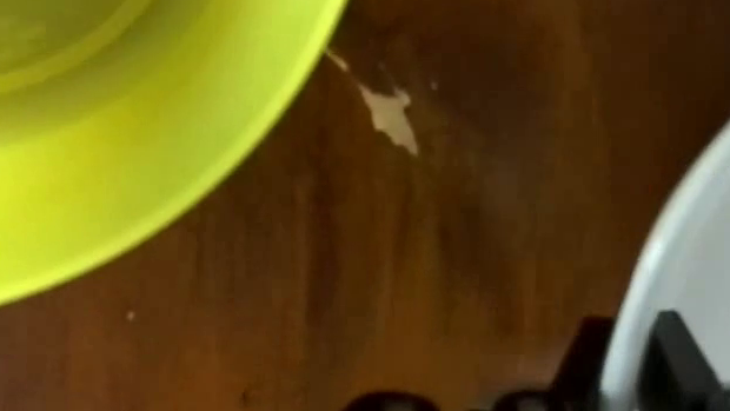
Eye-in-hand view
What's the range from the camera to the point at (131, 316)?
Roughly 15.7 centimetres.

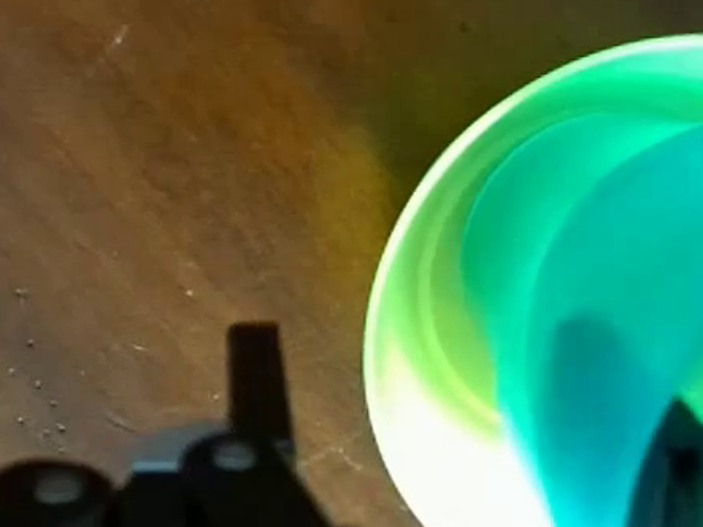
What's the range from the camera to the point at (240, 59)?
Roughly 25.5 centimetres.

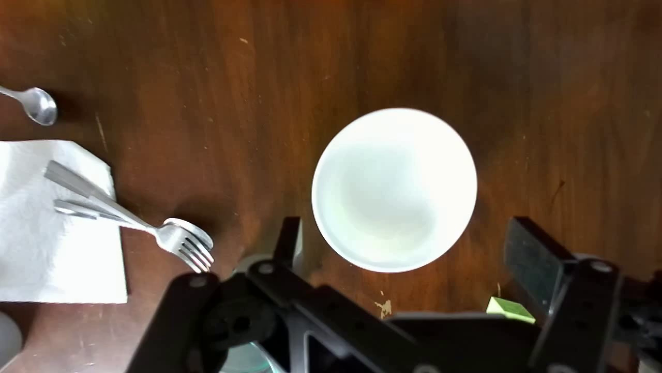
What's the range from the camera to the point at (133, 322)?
Roughly 39.9 centimetres.

